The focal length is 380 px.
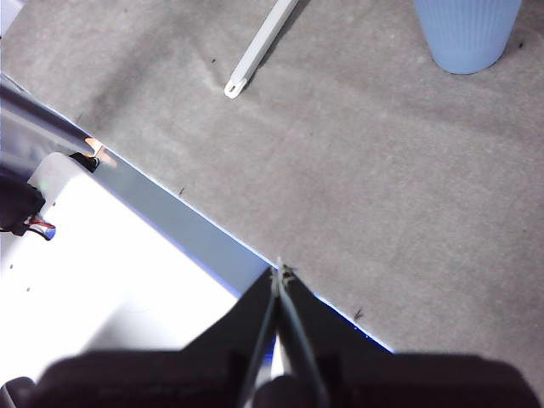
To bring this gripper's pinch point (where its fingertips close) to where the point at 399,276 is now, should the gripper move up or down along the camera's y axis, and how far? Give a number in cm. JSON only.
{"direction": "down", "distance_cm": 3.0}

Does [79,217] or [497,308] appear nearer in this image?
[497,308]

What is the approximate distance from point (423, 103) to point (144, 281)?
1.097 feet

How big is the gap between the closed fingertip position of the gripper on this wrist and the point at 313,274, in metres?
0.190

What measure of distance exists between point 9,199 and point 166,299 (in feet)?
0.786

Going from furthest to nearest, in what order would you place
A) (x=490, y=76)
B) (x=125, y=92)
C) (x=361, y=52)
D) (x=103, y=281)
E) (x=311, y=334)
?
(x=125, y=92) → (x=103, y=281) → (x=361, y=52) → (x=490, y=76) → (x=311, y=334)

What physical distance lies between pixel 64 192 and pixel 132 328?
231 millimetres

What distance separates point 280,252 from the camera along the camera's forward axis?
33.7cm

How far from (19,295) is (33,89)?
30.8 centimetres

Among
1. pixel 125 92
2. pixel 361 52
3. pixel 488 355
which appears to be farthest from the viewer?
pixel 125 92

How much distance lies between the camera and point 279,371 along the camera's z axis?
143 millimetres

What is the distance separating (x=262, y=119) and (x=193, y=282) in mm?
184

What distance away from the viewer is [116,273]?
443 millimetres

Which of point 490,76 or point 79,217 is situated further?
point 79,217

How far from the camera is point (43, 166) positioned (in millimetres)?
563

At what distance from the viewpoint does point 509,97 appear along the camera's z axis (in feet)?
0.964

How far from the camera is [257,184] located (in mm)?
368

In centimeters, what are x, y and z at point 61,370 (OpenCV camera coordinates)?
(-3.1, 2.4, 5.4)

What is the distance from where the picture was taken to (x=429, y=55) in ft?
1.087

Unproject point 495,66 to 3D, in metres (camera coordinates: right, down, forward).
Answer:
(0.171, -0.108, 0.305)

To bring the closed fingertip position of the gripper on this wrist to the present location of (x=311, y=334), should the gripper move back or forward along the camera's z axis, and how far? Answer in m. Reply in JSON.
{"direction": "back", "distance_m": 0.047}

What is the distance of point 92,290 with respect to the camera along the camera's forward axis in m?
0.449

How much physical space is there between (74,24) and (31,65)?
9.9cm

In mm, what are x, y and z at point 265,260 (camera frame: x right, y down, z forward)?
(-12, 52, 344)

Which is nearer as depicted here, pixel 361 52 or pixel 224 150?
pixel 361 52

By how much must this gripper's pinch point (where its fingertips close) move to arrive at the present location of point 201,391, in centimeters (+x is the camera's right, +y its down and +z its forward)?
(-1.1, 0.0, -8.0)

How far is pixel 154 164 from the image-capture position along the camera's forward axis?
16.99 inches
